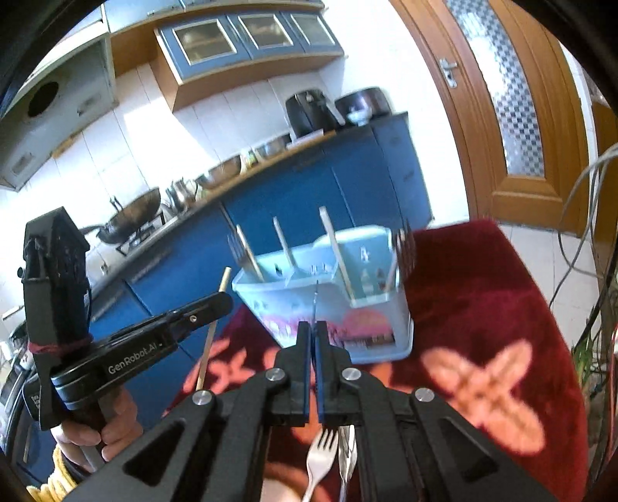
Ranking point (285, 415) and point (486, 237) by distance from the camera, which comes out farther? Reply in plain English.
Comparing point (285, 415) with point (486, 237), the object at greater depth is point (486, 237).

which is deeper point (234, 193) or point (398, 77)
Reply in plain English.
Of point (234, 193) and point (398, 77), the one sitting further away is point (398, 77).

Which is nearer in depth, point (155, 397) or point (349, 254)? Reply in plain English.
Between point (155, 397) and point (349, 254), the one more in the foreground is point (349, 254).

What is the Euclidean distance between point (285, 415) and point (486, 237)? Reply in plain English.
The vector from point (285, 415) to point (486, 237) has a length of 454 mm.

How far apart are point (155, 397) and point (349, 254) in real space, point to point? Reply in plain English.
The distance separating point (155, 397) and point (349, 254) is roughly 843 mm.

